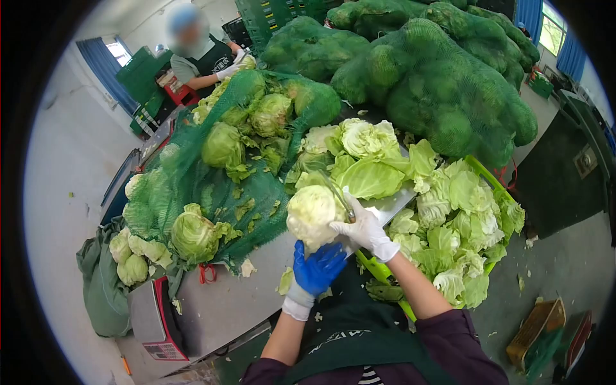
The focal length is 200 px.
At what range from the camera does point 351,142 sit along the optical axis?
0.564m

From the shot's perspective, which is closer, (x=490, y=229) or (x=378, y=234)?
(x=378, y=234)

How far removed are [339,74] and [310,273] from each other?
0.626m

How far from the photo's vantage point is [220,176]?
66.2 cm

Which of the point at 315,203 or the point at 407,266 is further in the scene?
the point at 315,203

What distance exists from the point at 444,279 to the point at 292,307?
45.1 cm

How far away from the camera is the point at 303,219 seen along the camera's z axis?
1.326ft

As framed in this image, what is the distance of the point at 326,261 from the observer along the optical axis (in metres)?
0.466

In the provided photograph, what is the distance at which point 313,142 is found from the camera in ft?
2.065

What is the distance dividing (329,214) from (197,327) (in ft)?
1.979

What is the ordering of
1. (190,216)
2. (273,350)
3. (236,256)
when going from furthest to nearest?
(236,256) > (190,216) > (273,350)

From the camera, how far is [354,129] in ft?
1.863

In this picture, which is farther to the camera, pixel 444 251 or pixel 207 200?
pixel 207 200

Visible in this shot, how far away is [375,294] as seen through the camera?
49.1 centimetres

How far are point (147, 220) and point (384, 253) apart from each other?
81.2cm

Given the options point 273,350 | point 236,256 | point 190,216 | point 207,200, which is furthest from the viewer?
point 207,200

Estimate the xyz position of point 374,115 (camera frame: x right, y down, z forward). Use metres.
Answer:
(0.191, -0.337, 0.691)

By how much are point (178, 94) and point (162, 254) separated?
2621 millimetres

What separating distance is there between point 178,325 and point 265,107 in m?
0.855

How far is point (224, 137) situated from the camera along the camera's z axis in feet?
1.877

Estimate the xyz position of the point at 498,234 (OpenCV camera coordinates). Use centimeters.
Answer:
(56.0, 10.3, 44.5)

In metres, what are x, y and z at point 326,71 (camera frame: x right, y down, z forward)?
(0.004, -0.614, 0.780)

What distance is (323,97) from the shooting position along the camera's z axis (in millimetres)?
556
